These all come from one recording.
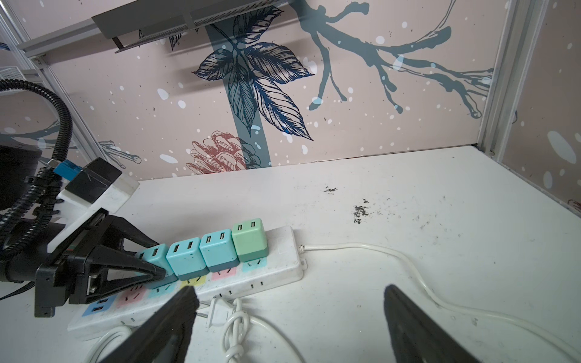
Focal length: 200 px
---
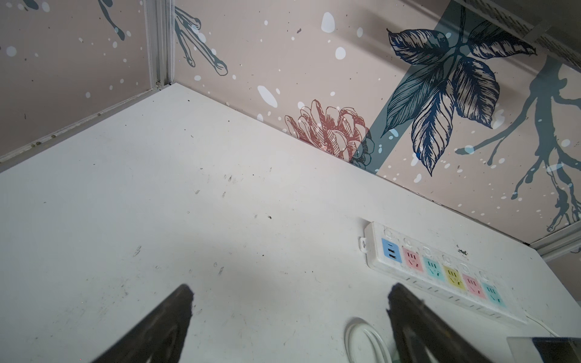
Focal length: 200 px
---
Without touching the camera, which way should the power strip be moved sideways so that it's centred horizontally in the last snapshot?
left
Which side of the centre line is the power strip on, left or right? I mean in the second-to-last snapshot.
left
